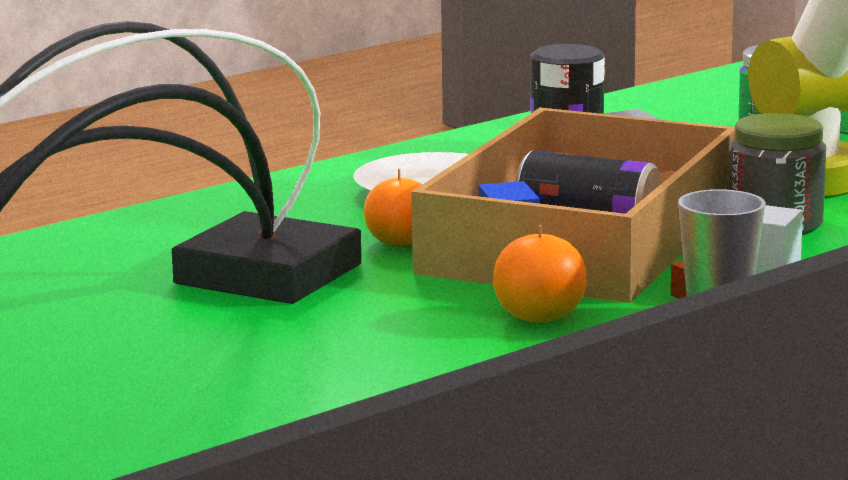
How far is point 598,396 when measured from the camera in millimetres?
1266

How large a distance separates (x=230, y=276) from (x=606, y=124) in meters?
0.446

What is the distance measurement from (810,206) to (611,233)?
0.254 metres

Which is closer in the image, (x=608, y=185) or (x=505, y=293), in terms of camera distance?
(x=505, y=293)

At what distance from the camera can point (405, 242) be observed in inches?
80.89

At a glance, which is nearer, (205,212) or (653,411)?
(653,411)

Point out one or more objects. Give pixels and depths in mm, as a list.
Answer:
- jar (781, 163): 2051 mm

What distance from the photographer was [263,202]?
1932 mm

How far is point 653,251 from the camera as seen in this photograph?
196.2 cm

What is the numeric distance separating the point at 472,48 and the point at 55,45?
2.977 meters

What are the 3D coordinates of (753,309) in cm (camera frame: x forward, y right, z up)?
(133.3, 19.1, -4.0)

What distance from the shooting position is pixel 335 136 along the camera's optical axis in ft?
15.429

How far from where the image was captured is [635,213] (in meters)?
1.907

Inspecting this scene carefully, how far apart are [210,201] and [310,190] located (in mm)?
100

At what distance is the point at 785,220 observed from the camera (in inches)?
77.60

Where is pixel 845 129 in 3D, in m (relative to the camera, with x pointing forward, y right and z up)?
(2.401, 0.441, 0.116)

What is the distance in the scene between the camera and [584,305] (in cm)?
191.6

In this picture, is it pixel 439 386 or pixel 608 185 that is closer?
pixel 439 386
